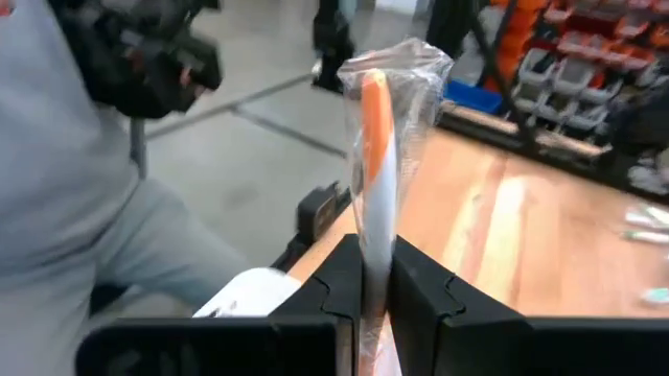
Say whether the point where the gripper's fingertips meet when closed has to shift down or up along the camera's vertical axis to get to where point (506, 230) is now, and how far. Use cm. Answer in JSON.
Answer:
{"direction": "down", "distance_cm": 4.0}

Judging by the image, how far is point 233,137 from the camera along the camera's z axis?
2.244 m

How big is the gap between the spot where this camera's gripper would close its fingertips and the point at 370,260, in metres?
0.023

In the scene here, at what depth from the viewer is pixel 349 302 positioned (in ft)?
0.205

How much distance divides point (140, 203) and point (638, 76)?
2324mm

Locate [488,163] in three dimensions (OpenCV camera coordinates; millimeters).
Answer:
(285, -48, 627)

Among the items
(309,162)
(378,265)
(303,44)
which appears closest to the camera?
(378,265)

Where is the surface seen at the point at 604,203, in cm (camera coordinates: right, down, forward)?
(45.7, 2.4, 56.7)

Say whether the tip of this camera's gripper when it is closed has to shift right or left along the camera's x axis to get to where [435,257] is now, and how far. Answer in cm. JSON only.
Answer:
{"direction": "right", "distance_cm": 11.2}

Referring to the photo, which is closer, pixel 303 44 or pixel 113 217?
pixel 113 217

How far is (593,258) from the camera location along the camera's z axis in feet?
1.473

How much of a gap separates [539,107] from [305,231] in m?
2.175

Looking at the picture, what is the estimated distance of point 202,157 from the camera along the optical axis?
6.595 ft

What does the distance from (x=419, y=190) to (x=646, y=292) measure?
30.3 centimetres

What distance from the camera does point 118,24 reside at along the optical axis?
13.63 inches

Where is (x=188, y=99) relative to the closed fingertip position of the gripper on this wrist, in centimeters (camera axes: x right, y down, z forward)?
(-17.8, -12.1, 27.4)

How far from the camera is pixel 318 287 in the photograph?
6.8cm

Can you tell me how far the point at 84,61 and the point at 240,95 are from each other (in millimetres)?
2531

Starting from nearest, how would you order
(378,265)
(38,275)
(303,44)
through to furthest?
1. (378,265)
2. (38,275)
3. (303,44)

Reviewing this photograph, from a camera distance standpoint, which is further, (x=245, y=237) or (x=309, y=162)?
(x=309, y=162)

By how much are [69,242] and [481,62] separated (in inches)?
107.50

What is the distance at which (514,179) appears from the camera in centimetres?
59.3

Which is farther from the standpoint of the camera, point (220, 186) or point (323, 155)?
point (323, 155)

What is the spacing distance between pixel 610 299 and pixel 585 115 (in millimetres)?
1977

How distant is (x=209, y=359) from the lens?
0.116 ft

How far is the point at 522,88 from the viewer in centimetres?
210.2

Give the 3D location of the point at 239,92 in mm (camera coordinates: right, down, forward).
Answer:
(-805, -812, 2824)
